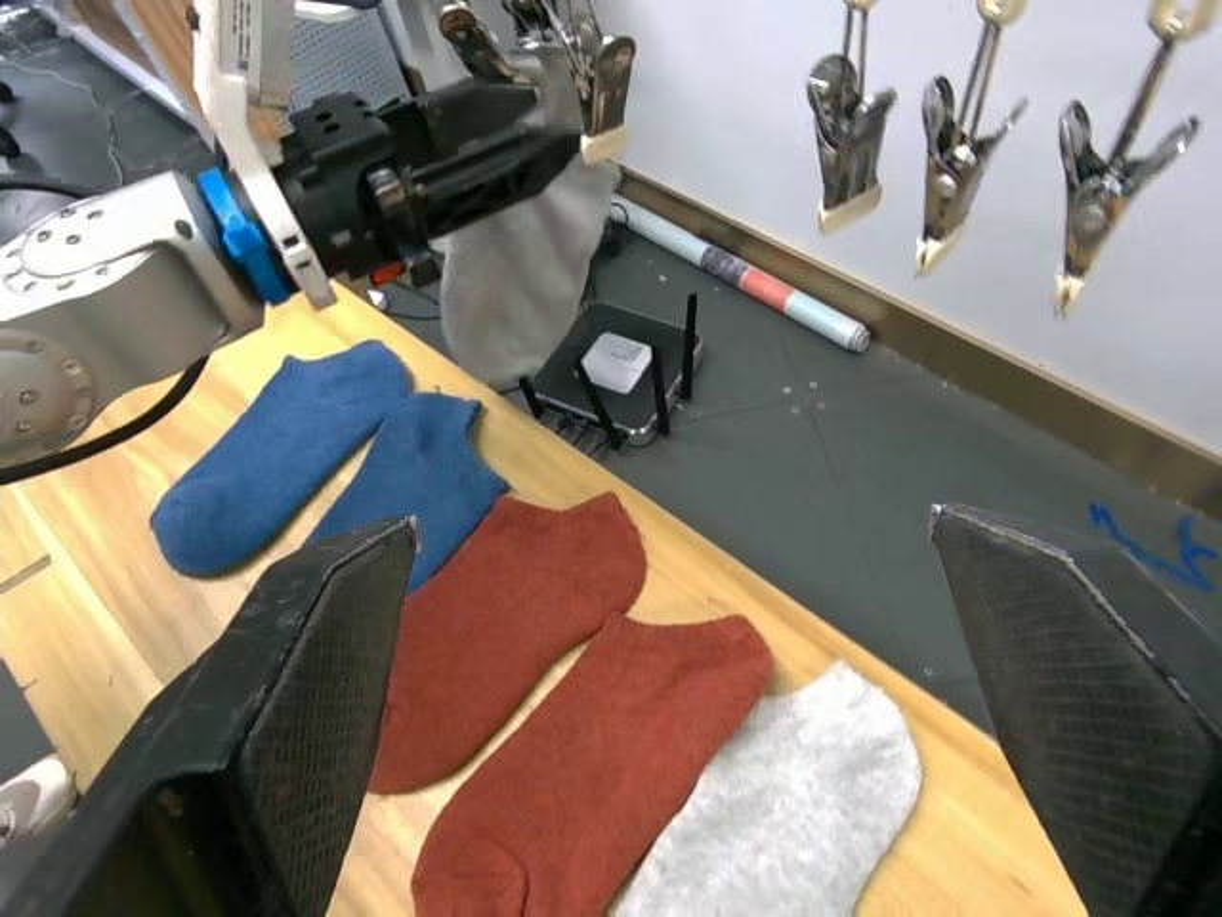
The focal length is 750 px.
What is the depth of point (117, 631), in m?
0.40
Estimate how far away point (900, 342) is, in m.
1.20
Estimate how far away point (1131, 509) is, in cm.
103.7
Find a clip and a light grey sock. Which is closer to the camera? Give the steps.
Clip: pixel (850, 119), depth: about 20.5 cm
Light grey sock: pixel (791, 816), depth: about 30.4 cm
Depths: 20.5 < 30.4
Closer: clip
